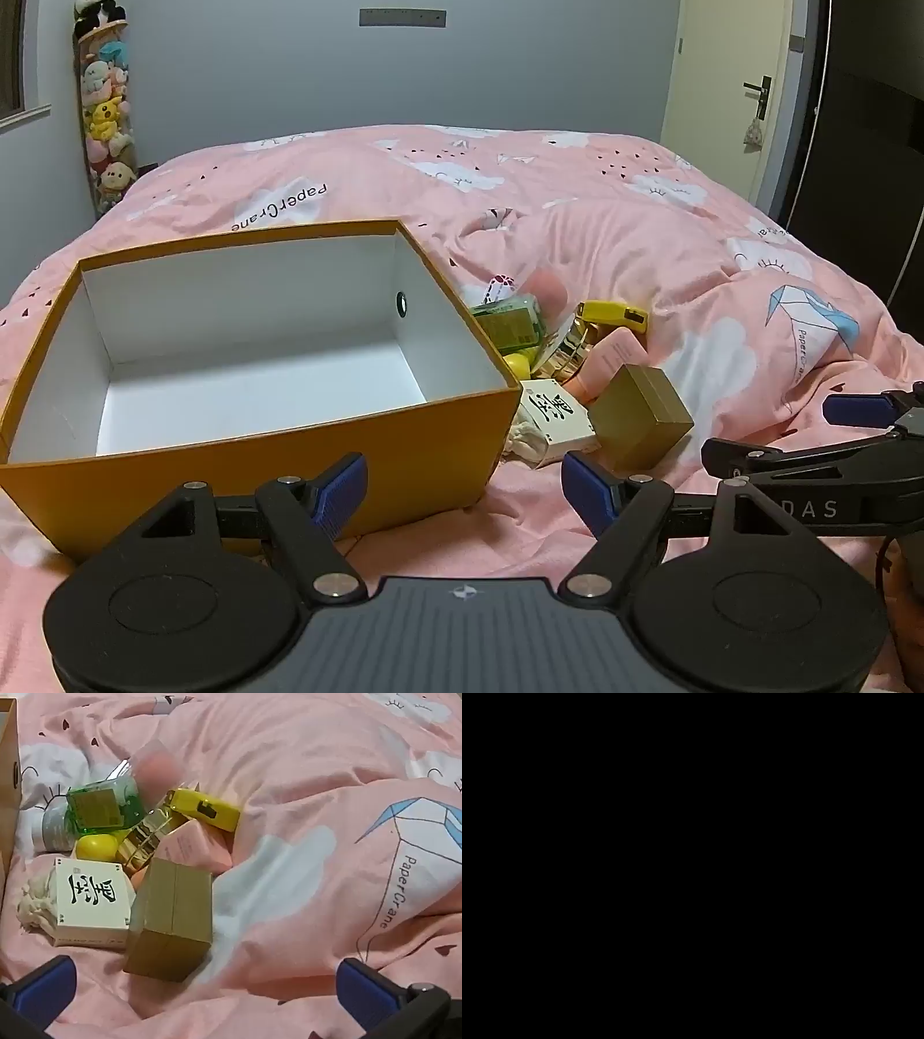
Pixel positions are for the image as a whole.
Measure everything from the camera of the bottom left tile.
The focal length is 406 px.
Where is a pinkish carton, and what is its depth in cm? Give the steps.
Pixel: (193, 846)
Endpoints: (166, 837), (229, 853)
Apparent span = sqrt((229 - 166)**2 + (853 - 837)**2) = 65 px
Real span ~ 5.0 cm
Depth = focal length * real span / apparent span = 406 * 5.0 / 65 = 31.2 cm
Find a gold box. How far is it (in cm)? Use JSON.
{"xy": [171, 921], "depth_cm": 23.9}
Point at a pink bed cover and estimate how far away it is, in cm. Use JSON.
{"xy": [323, 727], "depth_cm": 36.0}
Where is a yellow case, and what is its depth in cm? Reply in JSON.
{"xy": [206, 808], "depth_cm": 30.9}
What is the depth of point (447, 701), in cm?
83.0
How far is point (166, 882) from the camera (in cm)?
25.7
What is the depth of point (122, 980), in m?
0.274
